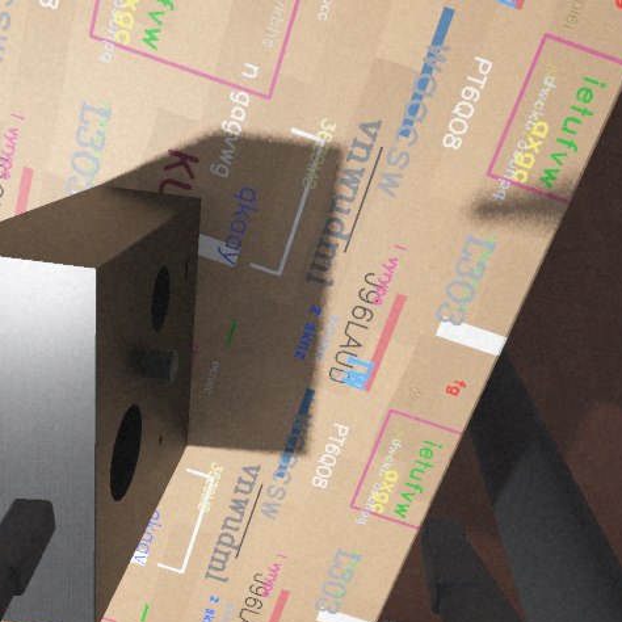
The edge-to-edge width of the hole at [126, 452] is 3.8 cm.
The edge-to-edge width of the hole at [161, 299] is 2.9 cm.
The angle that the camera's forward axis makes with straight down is 19°.
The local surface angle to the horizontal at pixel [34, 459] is 0°.
